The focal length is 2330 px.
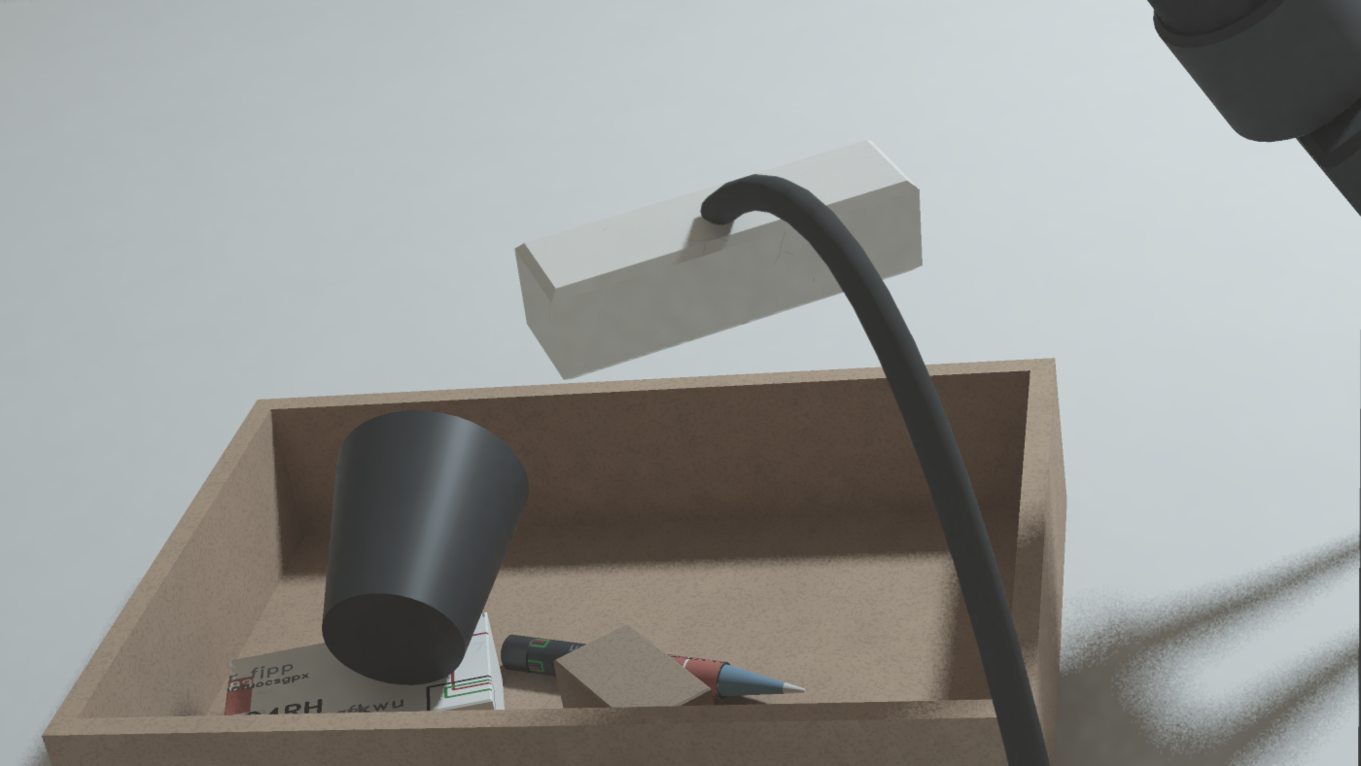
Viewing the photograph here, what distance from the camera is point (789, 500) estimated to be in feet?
3.57

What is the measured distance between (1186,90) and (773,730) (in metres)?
0.76

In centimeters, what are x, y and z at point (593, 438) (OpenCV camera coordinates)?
(-4.1, 2.6, 108.9)

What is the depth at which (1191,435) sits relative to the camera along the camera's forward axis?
3.636 feet

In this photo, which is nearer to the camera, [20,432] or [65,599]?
[65,599]

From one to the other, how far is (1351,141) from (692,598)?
14.02 inches

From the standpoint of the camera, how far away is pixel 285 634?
3.512 feet

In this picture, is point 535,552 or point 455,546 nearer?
point 455,546

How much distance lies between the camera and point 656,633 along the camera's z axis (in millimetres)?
1026

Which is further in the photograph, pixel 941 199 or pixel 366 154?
pixel 366 154

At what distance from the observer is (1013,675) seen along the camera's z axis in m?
0.44

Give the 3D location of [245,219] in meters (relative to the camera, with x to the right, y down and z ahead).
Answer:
(-0.283, -0.107, 1.517)

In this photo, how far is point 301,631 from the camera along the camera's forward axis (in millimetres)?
1070

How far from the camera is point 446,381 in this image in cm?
127.3

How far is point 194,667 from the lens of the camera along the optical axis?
101.4cm

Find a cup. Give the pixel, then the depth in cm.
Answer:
[416, 542], 92.9 cm

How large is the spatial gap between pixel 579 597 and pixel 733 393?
0.12 meters

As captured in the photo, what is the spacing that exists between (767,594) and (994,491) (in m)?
0.12
